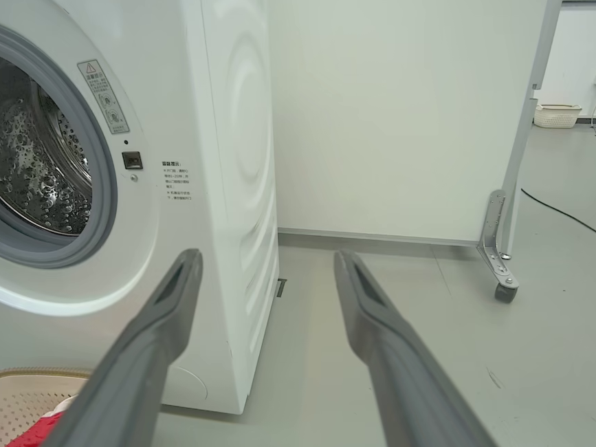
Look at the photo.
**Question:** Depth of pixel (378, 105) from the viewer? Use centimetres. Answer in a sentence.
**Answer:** I'd estimate 89.4 cm.

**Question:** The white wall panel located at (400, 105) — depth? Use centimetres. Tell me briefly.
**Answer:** Maybe 88.8 cm.

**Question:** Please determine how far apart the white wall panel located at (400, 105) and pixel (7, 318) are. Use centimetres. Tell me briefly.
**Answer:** About 94.9 cm.

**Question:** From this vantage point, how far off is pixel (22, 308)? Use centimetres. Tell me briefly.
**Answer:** Estimated at 47.9 cm.

